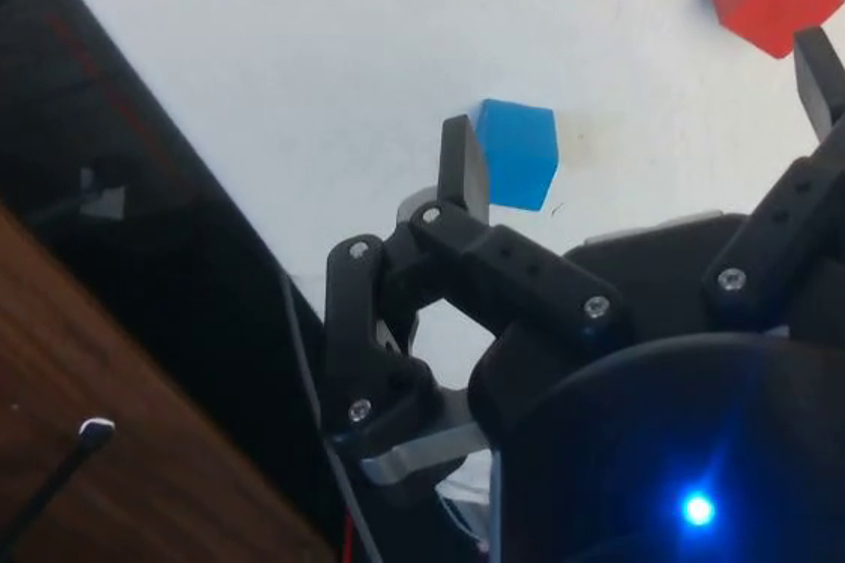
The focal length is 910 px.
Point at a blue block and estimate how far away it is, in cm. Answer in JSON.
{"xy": [515, 134], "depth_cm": 58.9}
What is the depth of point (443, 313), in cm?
77.9
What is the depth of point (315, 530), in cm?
116.6
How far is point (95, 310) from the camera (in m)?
0.825
